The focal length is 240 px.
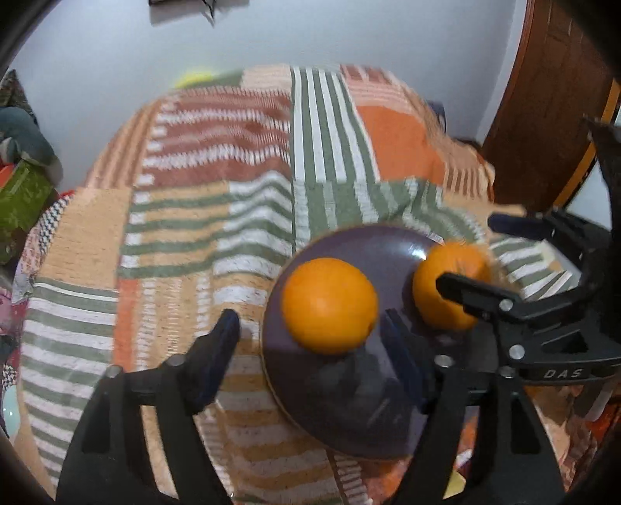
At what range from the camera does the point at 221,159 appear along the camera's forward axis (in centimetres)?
23.5

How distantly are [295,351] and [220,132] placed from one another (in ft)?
0.815

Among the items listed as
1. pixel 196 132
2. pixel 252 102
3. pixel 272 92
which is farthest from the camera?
pixel 272 92

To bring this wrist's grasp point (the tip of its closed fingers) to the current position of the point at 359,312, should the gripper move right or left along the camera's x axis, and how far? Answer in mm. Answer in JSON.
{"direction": "right", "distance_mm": 27}

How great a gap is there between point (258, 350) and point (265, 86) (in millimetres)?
368

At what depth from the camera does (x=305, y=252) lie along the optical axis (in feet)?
0.625

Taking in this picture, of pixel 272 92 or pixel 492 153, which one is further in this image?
pixel 492 153

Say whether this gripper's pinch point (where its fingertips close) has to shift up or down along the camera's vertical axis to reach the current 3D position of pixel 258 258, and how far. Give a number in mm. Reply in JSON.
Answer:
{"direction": "up", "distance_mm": 29}

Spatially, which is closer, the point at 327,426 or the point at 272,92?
the point at 327,426

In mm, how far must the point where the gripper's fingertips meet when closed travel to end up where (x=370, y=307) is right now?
36

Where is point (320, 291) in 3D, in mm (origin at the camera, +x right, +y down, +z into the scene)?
(5, 22, 130)

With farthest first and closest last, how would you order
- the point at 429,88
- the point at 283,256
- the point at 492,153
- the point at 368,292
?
the point at 492,153 → the point at 429,88 → the point at 283,256 → the point at 368,292

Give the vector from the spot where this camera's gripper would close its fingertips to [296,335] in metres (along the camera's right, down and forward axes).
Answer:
(-0.009, 0.015, 0.004)

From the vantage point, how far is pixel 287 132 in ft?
0.957

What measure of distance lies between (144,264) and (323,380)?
189 millimetres

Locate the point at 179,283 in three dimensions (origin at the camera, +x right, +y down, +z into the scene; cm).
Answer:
(-11.7, 2.9, 18.7)

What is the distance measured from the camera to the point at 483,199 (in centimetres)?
34.6

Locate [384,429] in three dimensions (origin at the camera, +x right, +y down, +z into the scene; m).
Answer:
(0.049, 0.120, 0.122)

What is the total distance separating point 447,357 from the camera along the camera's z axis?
7.1 centimetres

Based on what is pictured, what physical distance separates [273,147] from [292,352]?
21.8cm

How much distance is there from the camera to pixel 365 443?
0.373 feet

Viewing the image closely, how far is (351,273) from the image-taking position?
0.464 ft

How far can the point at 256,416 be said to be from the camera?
0.119 metres

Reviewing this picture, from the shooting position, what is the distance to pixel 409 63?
3.127 feet

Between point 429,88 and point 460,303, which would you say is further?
point 429,88

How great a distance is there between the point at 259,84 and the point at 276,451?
445 millimetres

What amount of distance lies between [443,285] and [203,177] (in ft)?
0.785
